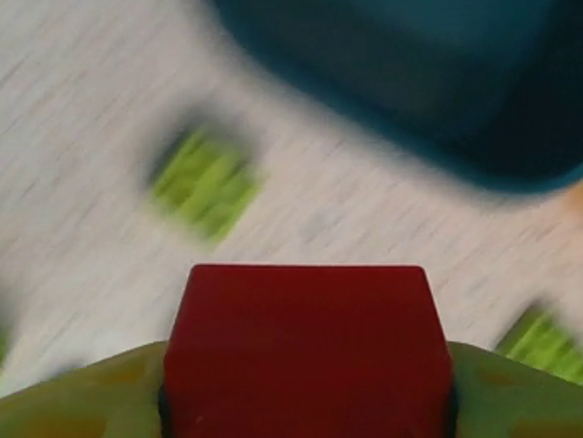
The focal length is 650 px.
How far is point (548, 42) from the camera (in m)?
0.27
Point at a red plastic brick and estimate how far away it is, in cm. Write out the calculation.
Position in the image: (308, 373)
Opposite edges: (167, 403), (448, 403)
Size in the image = 448 − 167 = 281 px
Actual size ≈ 3.2 cm
Depth = focal length × actual size / size in the image = 650 × 3.2 / 281 = 7.4 cm
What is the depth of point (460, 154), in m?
0.26
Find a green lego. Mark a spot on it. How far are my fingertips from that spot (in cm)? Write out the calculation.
Where the fingertips would meet: pixel (308, 378), depth ≈ 9.3 cm
Green lego: pixel (205, 184), depth ≈ 22.9 cm
Forward = object depth − fingertip depth = 22.9 − 9.3 = 13.6 cm
Right of the fingertips ≈ -3.4 cm
Down from the fingertips ≈ -1.9 cm
Total distance = √(forward² + right² + down²) = √(13.6² + (-3.4)² + (-1.9)²) = 14.1 cm
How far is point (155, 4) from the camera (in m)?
0.24
